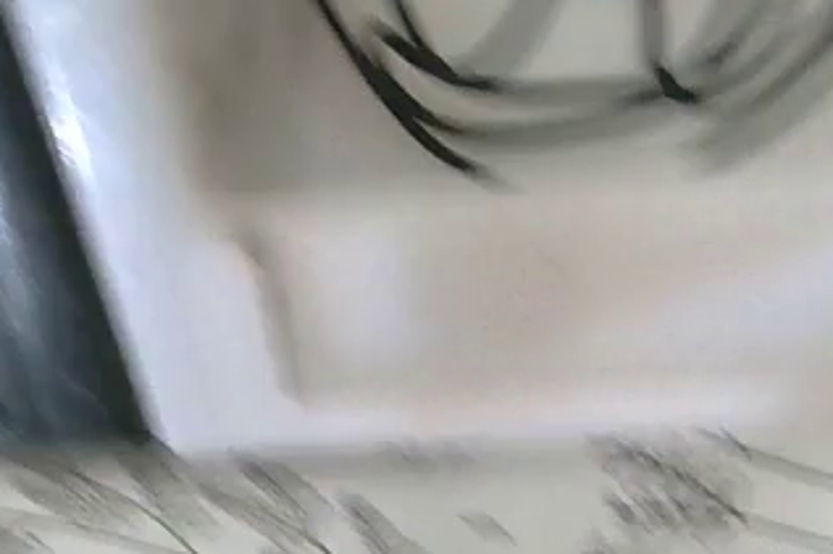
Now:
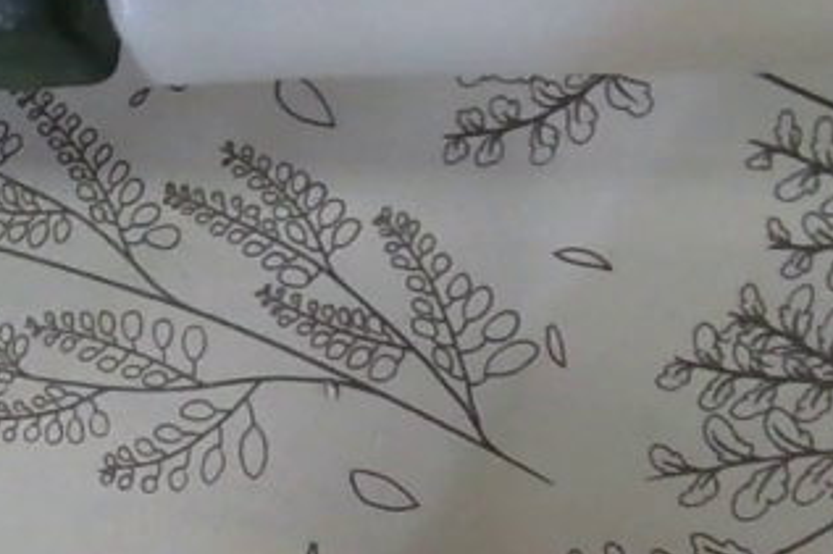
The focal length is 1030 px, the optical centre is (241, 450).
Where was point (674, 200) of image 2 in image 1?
[542, 481]
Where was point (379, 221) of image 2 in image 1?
[348, 506]
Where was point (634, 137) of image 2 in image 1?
[511, 439]
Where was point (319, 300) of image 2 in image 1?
out of view
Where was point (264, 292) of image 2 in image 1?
out of view
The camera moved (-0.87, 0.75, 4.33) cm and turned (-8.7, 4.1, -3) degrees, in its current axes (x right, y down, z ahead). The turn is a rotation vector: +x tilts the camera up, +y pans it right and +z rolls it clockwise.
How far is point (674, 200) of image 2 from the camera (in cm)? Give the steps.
In image 1: (542, 481)
Lens distortion: small
Without the rotation = (542, 481) rotated by (8.7, -4.1, 3) degrees = (467, 339)
Disparity in x = 467 − 674 = -207 px
Pixels from centre = 467 − 241 = 226 px
Depth = (focal length × move right − pixels from centre × move ahead) ÷ disparity = (1030 × (-0.87) − 226 × 4.33) ÷ (-207) = (-896.1 − 978.58) ÷ (-207) = -1874.68 ÷ (-207) = 9.1 cm
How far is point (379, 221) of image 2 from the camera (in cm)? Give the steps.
In image 1: (348, 506)
Lens distortion: small
Without the rotation = (348, 506) rotated by (8.7, -4.1, 3) degrees = (275, 353)
Disparity in y = 353 − 221 = 132 px
Pixels from centre = 353 − 450 = -97 px
Depth = (focal length × move down − pixels from centre × move ahead) ÷ disparity = (1030 × 0.75 − (-97) × 4.33) ÷ 132 = (772.5 − (-420.01)) ÷ 132 = 1192.51 ÷ 132 = 9.0 cm
